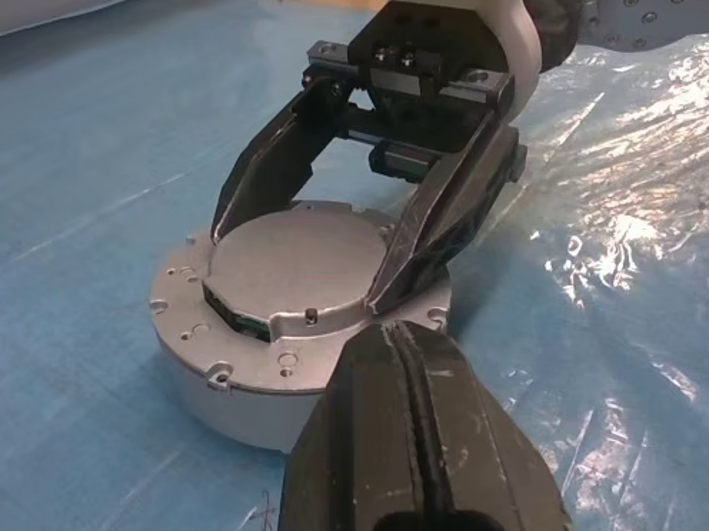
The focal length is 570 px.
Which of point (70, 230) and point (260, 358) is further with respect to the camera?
point (70, 230)

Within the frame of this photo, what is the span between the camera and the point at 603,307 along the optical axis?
23.0 cm

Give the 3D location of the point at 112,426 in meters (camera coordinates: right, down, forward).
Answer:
(-0.084, 0.056, 0.189)

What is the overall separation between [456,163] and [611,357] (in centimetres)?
9.8

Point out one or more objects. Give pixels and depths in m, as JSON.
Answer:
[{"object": "lid", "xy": [298, 263], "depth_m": 0.174}]

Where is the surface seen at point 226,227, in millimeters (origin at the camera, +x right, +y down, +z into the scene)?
(-43, -13, 190)

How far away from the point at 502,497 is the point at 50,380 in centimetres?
19.7

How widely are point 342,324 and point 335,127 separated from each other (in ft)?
0.31

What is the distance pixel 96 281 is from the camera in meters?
0.25

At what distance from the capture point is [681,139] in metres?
0.34

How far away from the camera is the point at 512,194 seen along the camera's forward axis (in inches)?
11.63

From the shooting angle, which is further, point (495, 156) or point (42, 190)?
point (42, 190)

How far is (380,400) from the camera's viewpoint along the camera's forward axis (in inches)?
2.78

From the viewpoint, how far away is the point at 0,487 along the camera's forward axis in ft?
0.56

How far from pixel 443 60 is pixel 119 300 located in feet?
0.54

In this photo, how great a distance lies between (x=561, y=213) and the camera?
0.28 meters

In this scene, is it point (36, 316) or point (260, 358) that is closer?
point (260, 358)

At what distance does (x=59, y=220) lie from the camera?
0.29m
